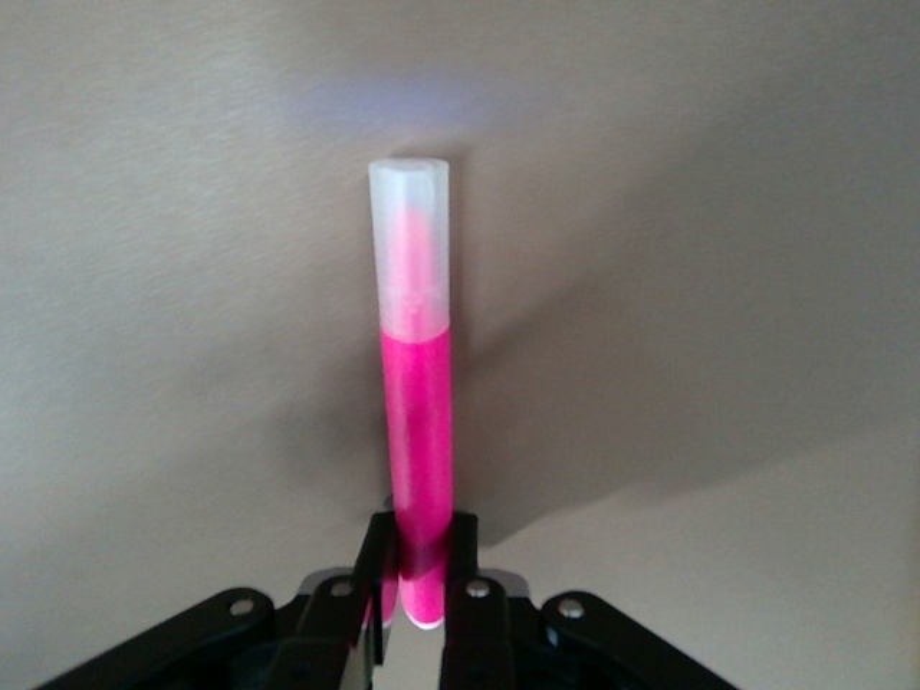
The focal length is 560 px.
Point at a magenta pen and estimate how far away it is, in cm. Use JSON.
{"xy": [407, 186], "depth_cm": 10.5}
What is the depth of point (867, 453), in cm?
15.1
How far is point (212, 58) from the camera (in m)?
0.109
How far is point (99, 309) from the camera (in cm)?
13.3
